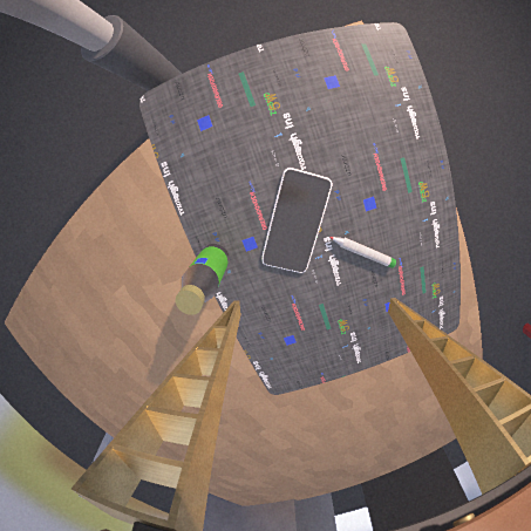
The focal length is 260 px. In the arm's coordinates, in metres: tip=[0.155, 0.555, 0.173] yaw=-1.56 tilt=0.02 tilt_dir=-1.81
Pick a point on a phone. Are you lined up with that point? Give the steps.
Phone: at (295, 219)
Spot straight below the gripper: (291, 221)
Error right in the picture ~ 0.007 m
Error up in the picture ~ 0.002 m
Picture right, in the arm's axes = (cos(yaw), sin(yaw)) = (cos(-1.56), sin(-1.56)) = (0.011, -1.000)
Picture up, in the arm's axes = (-sin(yaw), cos(yaw)) = (1.000, 0.011)
Move = error right * picture right + error up * picture up = 0.007 * (0.011, -1.000) + 0.002 * (1.000, 0.011) = (0.002, -0.007) m
New position = tip + move = (0.155, 0.555) + (0.002, -0.007) = (0.157, 0.548) m
Length of the move = sqrt(0.002**2 + (-0.007)**2) = 0.007 m
Lined up (within 0.02 m)? 0.007 < 0.02, so yes
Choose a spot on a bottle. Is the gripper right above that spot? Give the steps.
Bottle: at (202, 279)
Spot straight below the gripper: (291, 221)
Error right in the picture ~ -0.105 m
Error up in the picture ~ -0.043 m
Picture right, in the arm's axes = (cos(yaw), sin(yaw)) = (cos(-1.56), sin(-1.56)) = (0.011, -1.000)
Picture up, in the arm's axes = (-sin(yaw), cos(yaw)) = (1.000, 0.011)
Move = error right * picture right + error up * picture up = -0.105 * (0.011, -1.000) + (-0.043) * (1.000, 0.011) = (-0.044, 0.105) m
New position = tip + move = (0.155, 0.555) + (-0.044, 0.105) = (0.111, 0.660) m
Length of the move = sqrt((-0.044)**2 + 0.105**2) = 0.114 m
Lined up (within 0.02 m)? 0.114 >= 0.02, so no
